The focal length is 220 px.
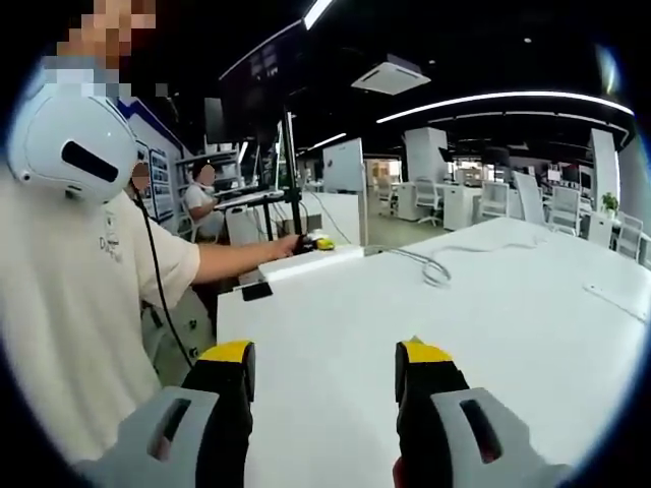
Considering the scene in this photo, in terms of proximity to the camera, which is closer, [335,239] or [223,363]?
[223,363]

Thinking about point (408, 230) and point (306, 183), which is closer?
point (408, 230)

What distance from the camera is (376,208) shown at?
508.9 cm

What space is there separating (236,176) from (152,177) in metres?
2.10

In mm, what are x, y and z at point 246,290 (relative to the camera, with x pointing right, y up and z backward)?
(-138, -76, -354)

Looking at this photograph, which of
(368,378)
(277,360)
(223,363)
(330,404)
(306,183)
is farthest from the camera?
(306,183)

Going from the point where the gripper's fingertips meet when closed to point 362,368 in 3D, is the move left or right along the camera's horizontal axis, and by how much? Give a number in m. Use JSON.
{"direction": "right", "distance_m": 0.025}

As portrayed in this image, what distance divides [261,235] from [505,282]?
1.64 meters

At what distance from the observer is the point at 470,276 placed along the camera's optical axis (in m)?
0.32

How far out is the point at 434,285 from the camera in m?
0.32

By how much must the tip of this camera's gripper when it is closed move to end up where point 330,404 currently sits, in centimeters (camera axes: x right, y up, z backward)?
(-0.7, -7.7, -1.8)

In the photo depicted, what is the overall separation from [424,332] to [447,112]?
5718mm

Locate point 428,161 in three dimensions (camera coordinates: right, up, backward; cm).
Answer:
(257.5, 214.4, -455.7)

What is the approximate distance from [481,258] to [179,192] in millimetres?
5059

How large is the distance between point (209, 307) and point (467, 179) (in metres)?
5.06

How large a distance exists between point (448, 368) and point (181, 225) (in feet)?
14.60

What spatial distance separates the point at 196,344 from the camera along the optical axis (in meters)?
1.17

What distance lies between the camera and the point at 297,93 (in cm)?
65.4

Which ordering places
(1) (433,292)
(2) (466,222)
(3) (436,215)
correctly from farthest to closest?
(3) (436,215) → (2) (466,222) → (1) (433,292)

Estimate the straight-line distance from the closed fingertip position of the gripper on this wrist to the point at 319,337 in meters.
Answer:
0.12

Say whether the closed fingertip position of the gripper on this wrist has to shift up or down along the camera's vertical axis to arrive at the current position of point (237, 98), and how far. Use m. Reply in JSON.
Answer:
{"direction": "up", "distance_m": 0.790}

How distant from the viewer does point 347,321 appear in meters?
0.26

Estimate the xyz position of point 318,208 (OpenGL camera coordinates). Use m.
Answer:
(-0.055, 0.349, -1.918)

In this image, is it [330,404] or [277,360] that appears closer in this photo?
[330,404]

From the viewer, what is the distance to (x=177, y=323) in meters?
1.37

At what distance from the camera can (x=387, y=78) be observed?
7.824ft

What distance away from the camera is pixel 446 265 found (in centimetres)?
37.8
